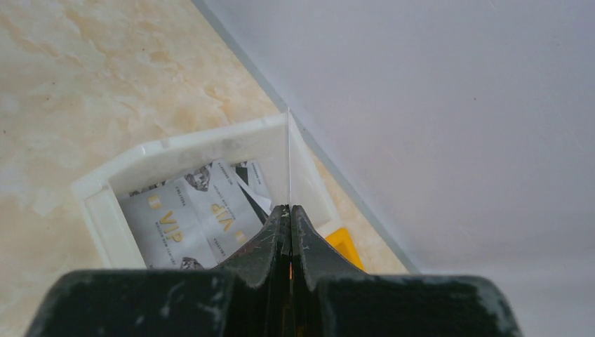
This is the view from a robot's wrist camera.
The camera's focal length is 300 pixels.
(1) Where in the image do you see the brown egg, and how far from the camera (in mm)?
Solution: This image doesn't seem to have a brown egg in it.
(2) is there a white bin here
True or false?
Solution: true
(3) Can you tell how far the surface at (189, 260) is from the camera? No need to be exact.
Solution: 255 mm
